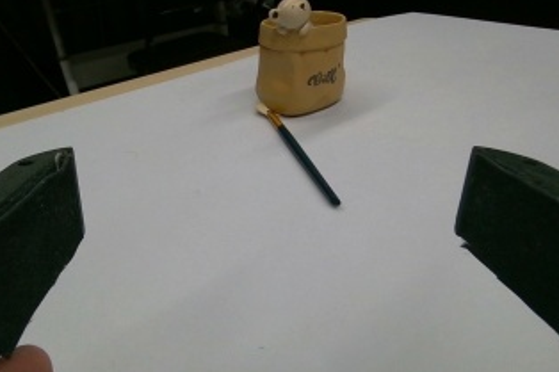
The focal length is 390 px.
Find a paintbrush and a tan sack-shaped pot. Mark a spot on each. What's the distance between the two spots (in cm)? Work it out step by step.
Paintbrush: pixel (264, 111), depth: about 35.7 cm
Tan sack-shaped pot: pixel (301, 59), depth: about 32.6 cm
Difference in the image plane: about 5.0 cm
Depth difference = 35.7 - 32.6 = 3.1 cm
Straight-line distance = sqrt(difference in the image plane^2 + depth difference^2) = sqrt(5.0^2 + 3.1^2) = 5.9 cm
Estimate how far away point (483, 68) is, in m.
0.419
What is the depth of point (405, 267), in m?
0.195
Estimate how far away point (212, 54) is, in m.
1.294
